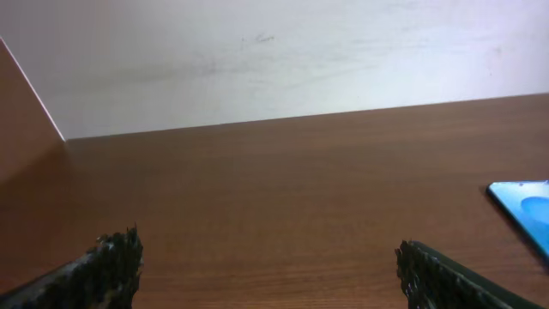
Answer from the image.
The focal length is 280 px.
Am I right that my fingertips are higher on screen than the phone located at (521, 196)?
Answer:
No.
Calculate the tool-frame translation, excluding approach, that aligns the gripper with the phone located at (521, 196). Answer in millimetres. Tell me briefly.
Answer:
Move the gripper 287 millimetres right and 113 millimetres down.
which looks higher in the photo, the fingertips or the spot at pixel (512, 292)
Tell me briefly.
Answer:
The fingertips are higher in the photo.
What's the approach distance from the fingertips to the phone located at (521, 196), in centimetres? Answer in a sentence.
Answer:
Projected onto the approach axis, the distance from the fingertips to the phone located at (521, 196) comes to 19.7 centimetres.
